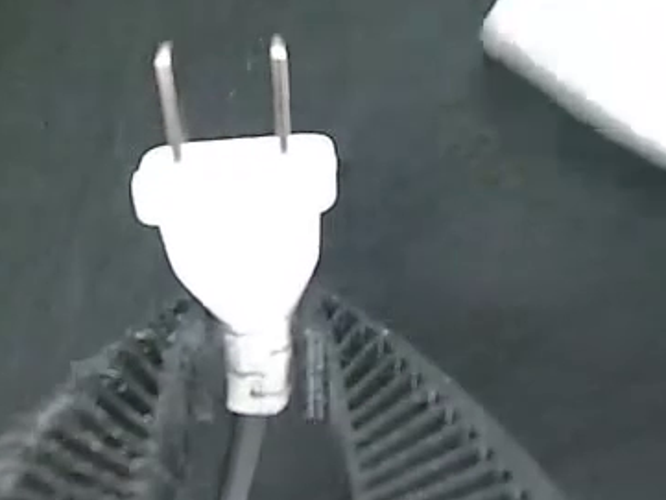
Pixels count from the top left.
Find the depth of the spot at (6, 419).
Around 6 in.
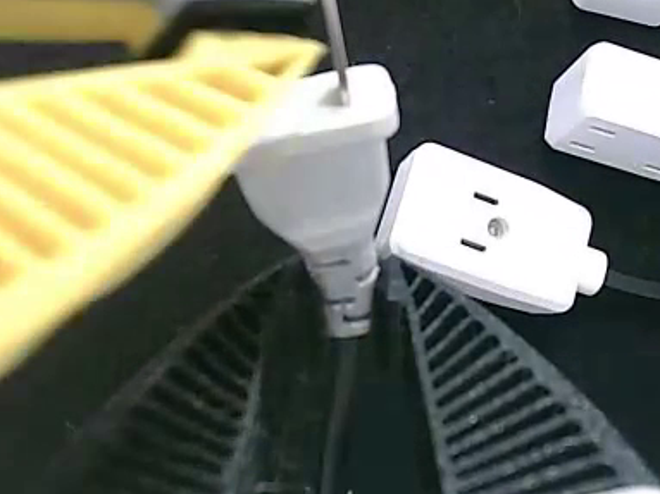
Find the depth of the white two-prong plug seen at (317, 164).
Around 4 in.
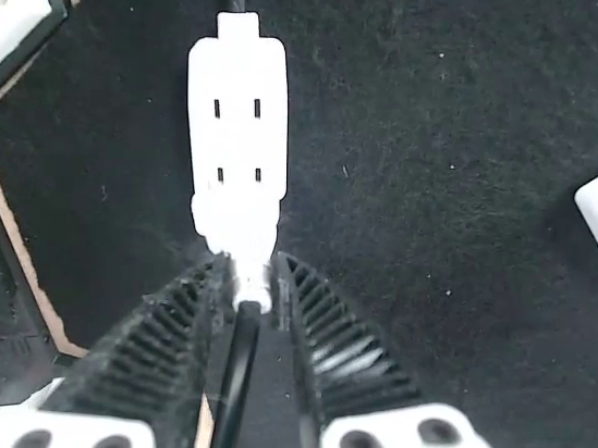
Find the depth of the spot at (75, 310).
Around 8 in.
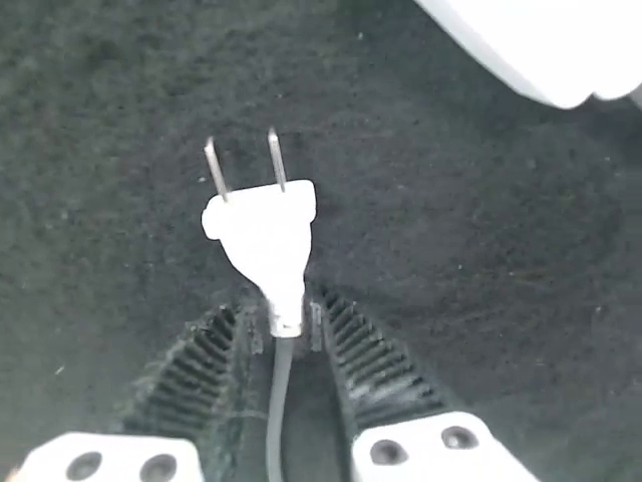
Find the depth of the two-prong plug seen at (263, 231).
Around 4 in.
